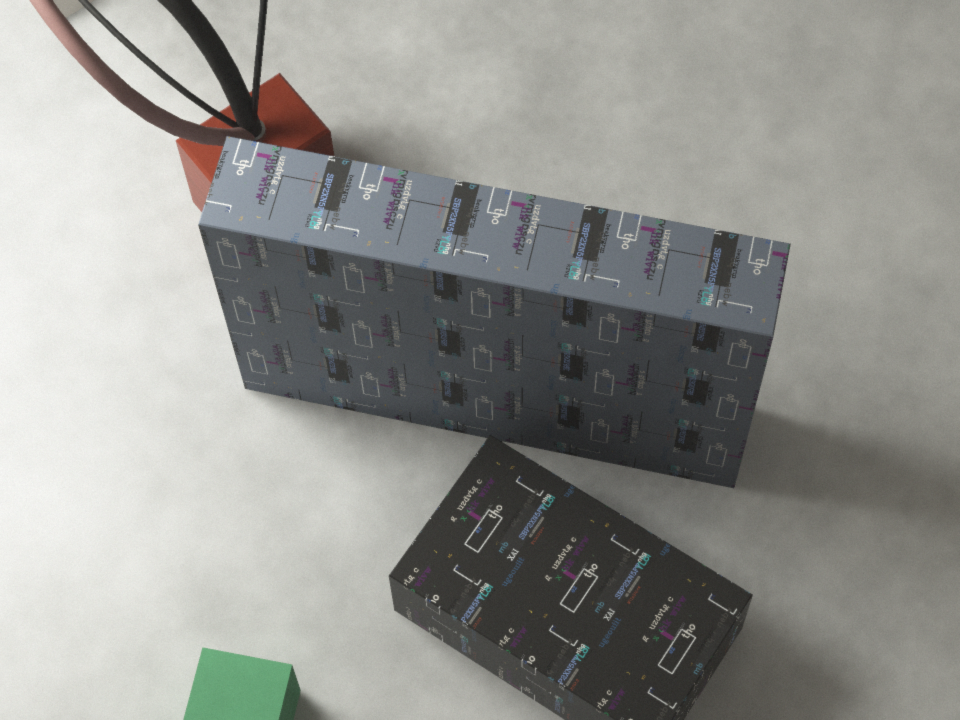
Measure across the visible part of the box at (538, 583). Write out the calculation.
Actual size: about 17.5 cm
Edges: (430, 518), (705, 685)
Size in the image = sqrt((705 - 430)^2 + (685 - 518)^2) = 322 px
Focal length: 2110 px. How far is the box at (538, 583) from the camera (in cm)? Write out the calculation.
Depth = focal length * actual size / size in the image = 2110 * 17.5 / 322 = 114.7 cm
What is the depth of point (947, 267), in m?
1.29
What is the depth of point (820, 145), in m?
1.32
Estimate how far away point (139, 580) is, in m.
1.21
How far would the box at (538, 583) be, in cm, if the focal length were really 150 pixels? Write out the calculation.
Depth = focal length * actual size / size in the image = 150 * 17.5 / 322 = 8.2 cm
